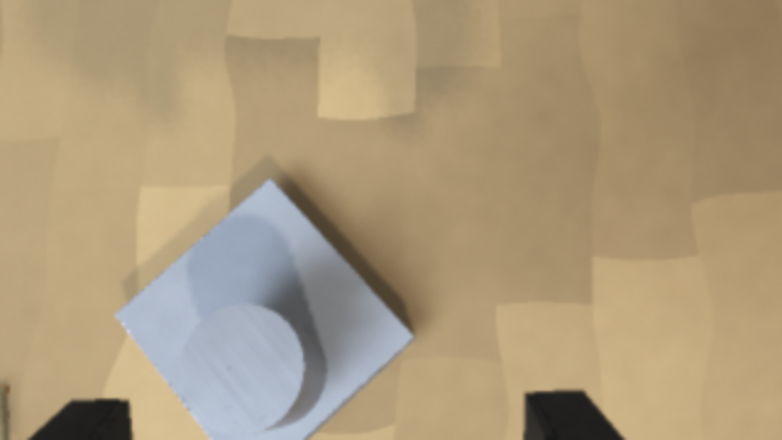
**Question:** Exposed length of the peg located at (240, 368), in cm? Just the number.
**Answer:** 3.9

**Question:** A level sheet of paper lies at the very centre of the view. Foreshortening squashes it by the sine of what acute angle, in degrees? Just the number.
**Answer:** 76

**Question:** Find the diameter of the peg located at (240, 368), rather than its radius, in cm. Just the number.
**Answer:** 3.8

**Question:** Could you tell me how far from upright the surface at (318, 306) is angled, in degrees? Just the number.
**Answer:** 90

